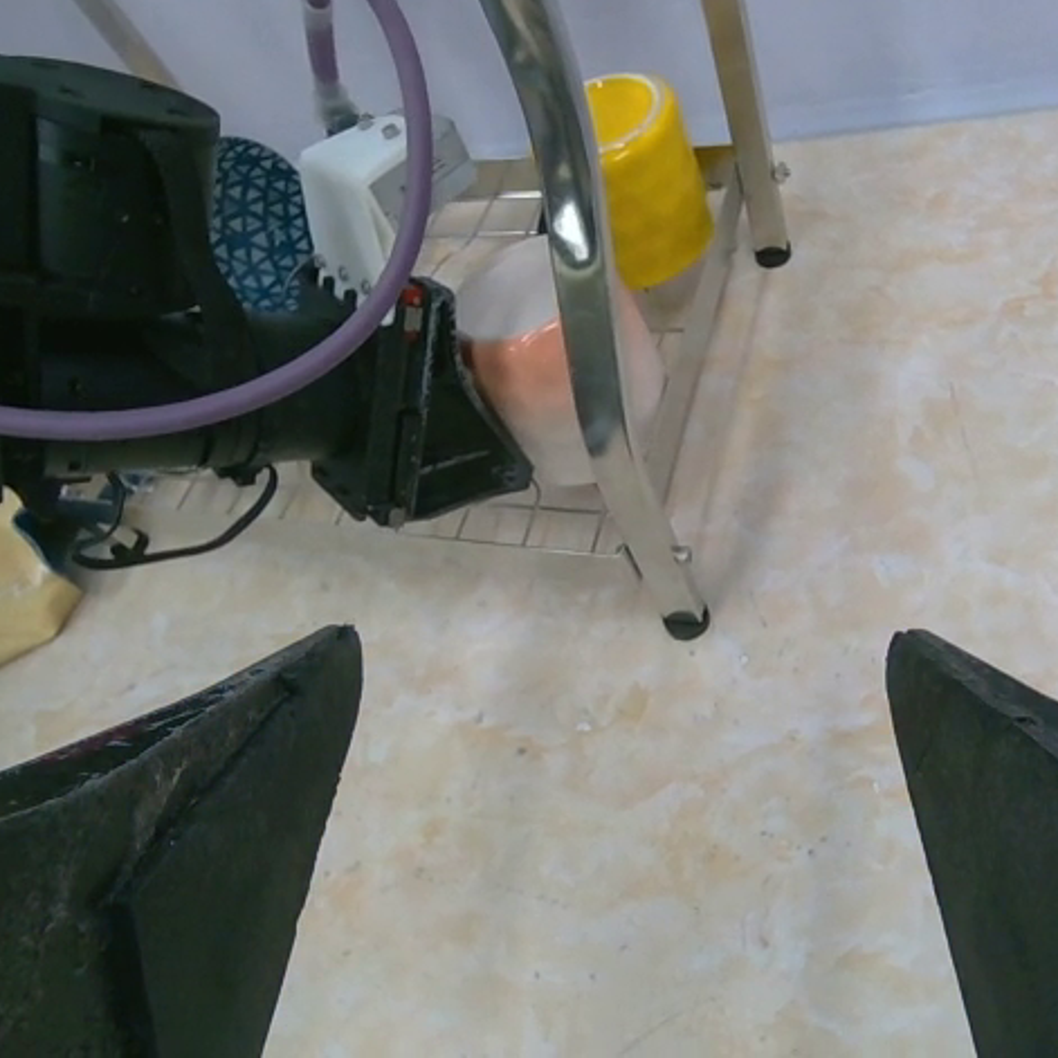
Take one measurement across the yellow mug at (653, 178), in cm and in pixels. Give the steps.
Actual span ≈ 10.4 cm
Endpoints: (635, 75), (670, 276)
Span in pixels = sqrt((670 - 635)^2 + (276 - 75)^2) = 204 px
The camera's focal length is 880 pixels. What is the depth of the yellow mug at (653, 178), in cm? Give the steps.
Depth = focal length * actual span / span in pixels = 880 * 10.4 / 204 = 44.9 cm
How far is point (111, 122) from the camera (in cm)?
25.0
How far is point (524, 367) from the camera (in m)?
0.37
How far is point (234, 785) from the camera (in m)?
0.10
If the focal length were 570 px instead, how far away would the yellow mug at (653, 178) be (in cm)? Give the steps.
Depth = focal length * actual span / span in pixels = 570 * 10.4 / 204 = 29.1 cm
